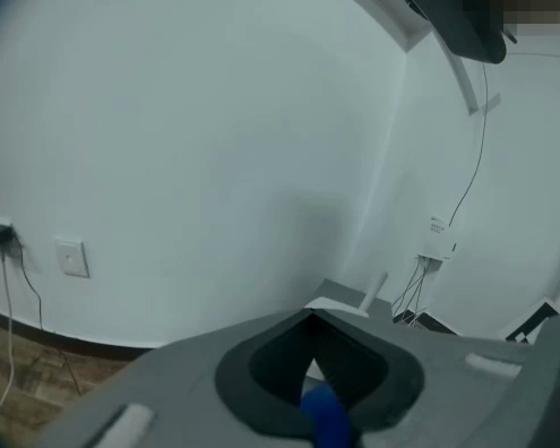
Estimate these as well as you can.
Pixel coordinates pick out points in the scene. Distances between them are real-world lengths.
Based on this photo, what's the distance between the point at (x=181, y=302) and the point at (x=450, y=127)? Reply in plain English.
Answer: Going straight from the point at (x=181, y=302) to the point at (x=450, y=127) covers 126.3 centimetres.
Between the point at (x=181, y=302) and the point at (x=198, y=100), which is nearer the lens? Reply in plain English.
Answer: Between the point at (x=198, y=100) and the point at (x=181, y=302), the one that comes first in depth is the point at (x=198, y=100).
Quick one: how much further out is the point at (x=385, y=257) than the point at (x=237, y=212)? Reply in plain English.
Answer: The extra depth of the point at (x=385, y=257) over the point at (x=237, y=212) is 17.1 centimetres.
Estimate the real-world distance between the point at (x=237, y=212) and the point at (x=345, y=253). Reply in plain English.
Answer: From the point at (x=237, y=212) to the point at (x=345, y=253) it is 42.2 centimetres.
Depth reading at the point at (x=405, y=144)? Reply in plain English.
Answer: The point at (x=405, y=144) lies at roughly 46.8 centimetres from the camera.
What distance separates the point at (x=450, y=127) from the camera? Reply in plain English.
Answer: From the viewpoint of this photo, the point at (x=450, y=127) is 50.0 centimetres away.
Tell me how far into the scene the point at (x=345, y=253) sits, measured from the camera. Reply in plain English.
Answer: The estimated depth of the point at (x=345, y=253) from the camera is 60.3 centimetres.
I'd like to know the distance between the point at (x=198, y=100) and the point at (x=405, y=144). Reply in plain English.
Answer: From the point at (x=198, y=100) to the point at (x=405, y=144) it is 63.4 centimetres.
